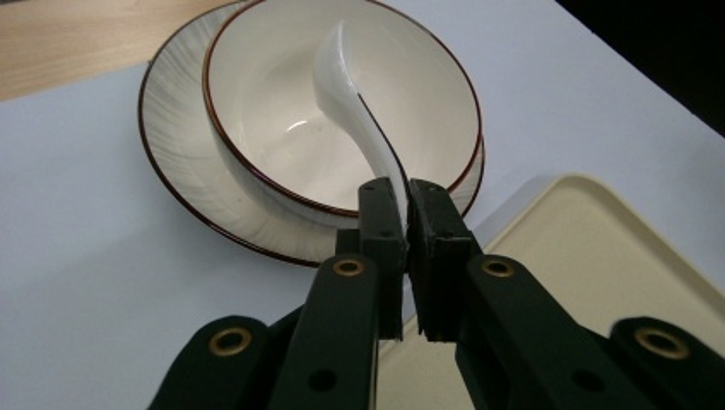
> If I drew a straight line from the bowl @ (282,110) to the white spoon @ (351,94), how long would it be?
8 cm
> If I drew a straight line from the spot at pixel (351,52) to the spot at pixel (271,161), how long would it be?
7 cm
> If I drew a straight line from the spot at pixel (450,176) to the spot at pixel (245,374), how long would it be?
12 cm
